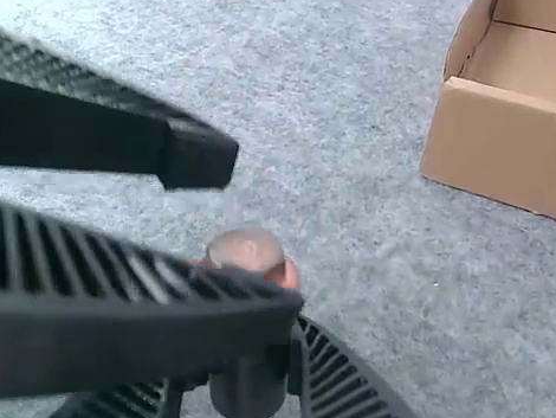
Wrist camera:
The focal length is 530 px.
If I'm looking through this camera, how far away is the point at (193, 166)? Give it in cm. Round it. Its depth is about 11 cm.
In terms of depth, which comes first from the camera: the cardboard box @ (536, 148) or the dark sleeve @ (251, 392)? It's the dark sleeve.
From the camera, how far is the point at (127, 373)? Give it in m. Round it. About 0.08 m.
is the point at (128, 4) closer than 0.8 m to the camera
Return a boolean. True
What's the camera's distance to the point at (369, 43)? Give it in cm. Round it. Approximately 40 cm.
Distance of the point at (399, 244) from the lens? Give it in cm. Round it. The point at (399, 244) sits about 29 cm away.
